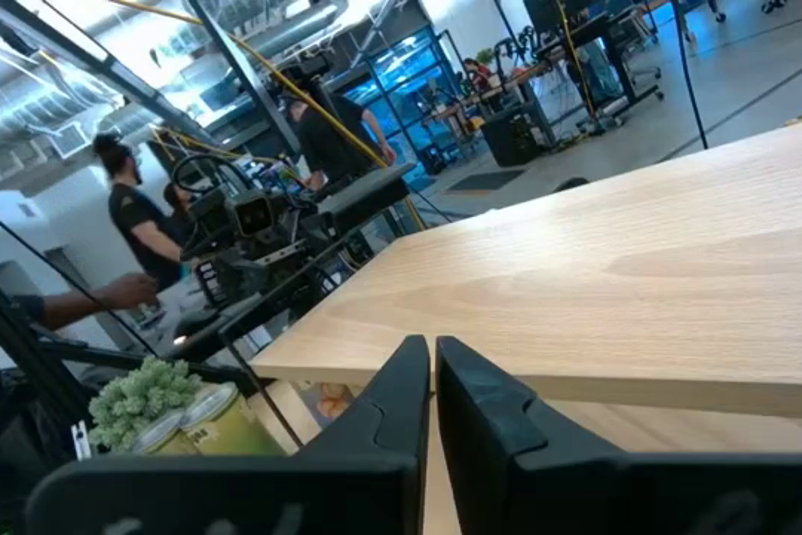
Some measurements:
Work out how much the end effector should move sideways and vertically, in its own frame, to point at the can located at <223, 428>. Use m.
0.179 to the left and 0.264 down
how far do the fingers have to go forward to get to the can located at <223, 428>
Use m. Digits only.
0.300
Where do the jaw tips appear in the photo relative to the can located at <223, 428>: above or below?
above
